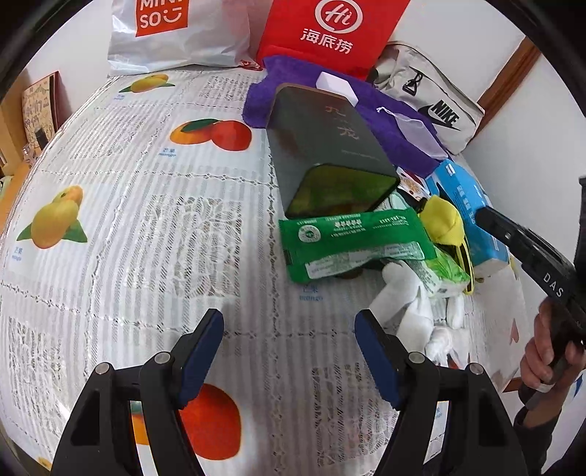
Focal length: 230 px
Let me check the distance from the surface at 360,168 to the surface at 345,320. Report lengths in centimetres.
10.4cm

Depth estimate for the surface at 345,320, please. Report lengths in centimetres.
15.1cm

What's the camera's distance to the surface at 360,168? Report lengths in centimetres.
13.3cm

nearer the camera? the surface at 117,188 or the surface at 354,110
the surface at 117,188

